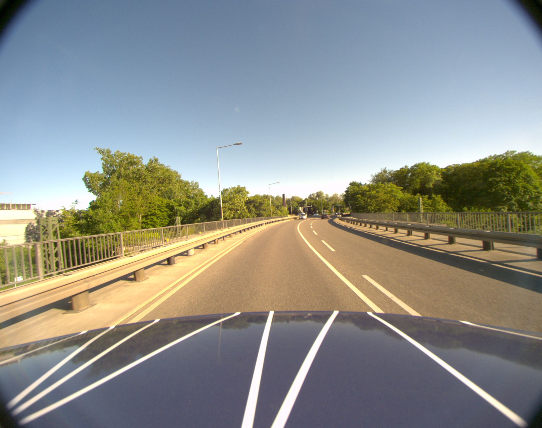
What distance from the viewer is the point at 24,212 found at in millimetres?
68013

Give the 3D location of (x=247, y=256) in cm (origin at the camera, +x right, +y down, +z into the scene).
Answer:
(-99, 164, 781)

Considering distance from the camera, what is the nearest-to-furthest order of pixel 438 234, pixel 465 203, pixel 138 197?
pixel 438 234 < pixel 138 197 < pixel 465 203

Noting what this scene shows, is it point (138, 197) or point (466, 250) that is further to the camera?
point (138, 197)

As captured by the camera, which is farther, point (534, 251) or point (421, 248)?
point (421, 248)

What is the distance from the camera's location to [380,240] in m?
10.8

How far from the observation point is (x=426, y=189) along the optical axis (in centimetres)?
6585

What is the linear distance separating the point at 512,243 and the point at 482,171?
73729 millimetres

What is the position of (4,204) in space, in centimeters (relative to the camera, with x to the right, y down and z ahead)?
(-9360, -397, 6657)

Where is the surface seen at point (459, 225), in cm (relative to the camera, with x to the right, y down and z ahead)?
(1009, 49, 1022)

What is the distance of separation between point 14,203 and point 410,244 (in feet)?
381

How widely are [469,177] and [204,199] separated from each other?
263ft

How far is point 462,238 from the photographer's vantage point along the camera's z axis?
6695mm

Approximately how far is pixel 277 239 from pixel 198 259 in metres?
6.21

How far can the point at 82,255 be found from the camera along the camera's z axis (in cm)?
581

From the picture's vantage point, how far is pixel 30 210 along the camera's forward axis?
69500 mm

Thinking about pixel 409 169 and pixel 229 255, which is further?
pixel 409 169

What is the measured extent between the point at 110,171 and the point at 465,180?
11110 centimetres

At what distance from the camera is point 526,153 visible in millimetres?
58727

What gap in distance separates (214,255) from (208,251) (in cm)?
73

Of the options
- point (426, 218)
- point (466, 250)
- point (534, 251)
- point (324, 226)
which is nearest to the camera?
point (534, 251)

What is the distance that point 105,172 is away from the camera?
58.4 meters

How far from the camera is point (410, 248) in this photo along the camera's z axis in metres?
8.34
